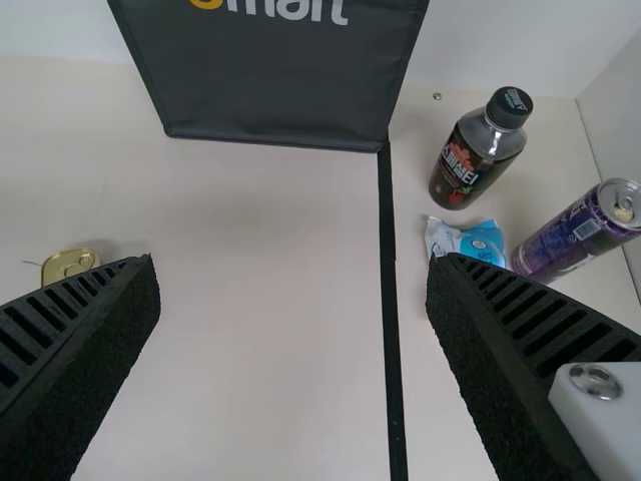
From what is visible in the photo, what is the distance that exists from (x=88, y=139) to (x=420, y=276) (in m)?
0.47

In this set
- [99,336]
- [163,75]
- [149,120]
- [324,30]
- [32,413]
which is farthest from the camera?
[149,120]

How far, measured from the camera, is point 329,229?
486mm

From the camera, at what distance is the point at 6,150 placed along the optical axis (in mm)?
503

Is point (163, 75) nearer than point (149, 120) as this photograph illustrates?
Yes

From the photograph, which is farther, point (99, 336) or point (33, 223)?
point (33, 223)

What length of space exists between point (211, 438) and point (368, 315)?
203 millimetres

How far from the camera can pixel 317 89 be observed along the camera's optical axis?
45.3 cm

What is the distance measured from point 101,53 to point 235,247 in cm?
37.0

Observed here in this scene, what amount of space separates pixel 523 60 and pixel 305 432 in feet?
1.87

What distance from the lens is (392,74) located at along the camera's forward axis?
430mm

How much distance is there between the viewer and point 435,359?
429mm

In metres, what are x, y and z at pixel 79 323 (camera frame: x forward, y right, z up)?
(0.082, -0.051, -0.017)

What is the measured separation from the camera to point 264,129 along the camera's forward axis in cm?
51.5

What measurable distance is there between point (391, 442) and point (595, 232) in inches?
11.06

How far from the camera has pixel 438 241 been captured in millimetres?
449

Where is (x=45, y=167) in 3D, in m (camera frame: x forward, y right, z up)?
(0.496, -0.352, 0.092)

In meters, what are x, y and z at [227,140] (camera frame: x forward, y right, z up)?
(0.530, -0.126, 0.134)

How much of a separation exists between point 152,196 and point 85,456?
0.29 meters

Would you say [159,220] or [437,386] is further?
[159,220]

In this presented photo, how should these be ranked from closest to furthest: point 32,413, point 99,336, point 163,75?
point 32,413
point 99,336
point 163,75

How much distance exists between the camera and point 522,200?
527 millimetres

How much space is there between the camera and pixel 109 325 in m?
0.09
